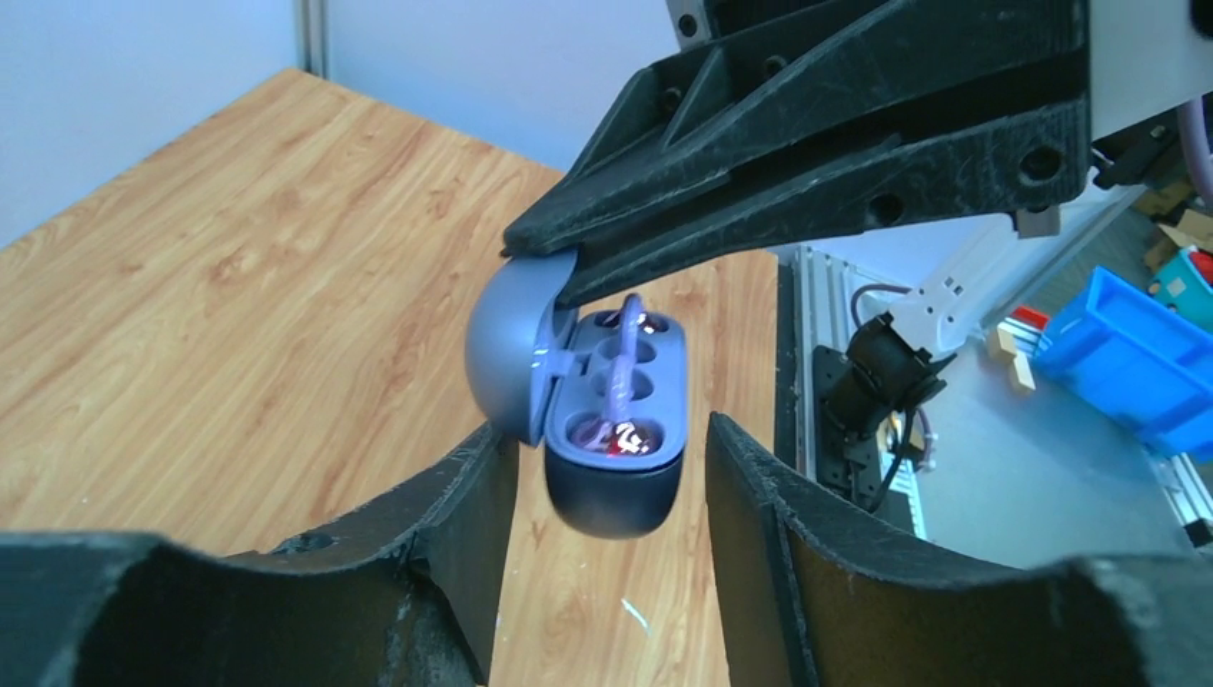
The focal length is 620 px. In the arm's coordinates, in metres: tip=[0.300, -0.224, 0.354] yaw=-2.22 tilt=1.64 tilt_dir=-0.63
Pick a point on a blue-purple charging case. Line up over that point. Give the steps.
Blue-purple charging case: at (537, 351)
Where the gripper would land: (611, 421)
Error right in the image ≈ -0.023 m
Error up in the image ≈ -0.016 m, after correcting for the viewing angle (in raw pixels, the point is above the landing spot)
Image right, in the arm's axes = (cos(yaw), sin(yaw)) = (cos(-2.22), sin(-2.22)) = (-0.605, -0.797)
Image up, in the arm's axes = (-sin(yaw), cos(yaw)) = (0.797, -0.605)
Move = error right · image right + error up · image up = -0.023 · (-0.605, -0.797) + (-0.016) · (0.797, -0.605) = (0.001, 0.028) m
Target = tip + move = (0.300, -0.224) + (0.001, 0.028) = (0.301, -0.196) m
Length of the move = √(0.001² + 0.028²) = 0.028 m
Already lined up (within 0.02 m)? 0.028 ≥ 0.02, so no
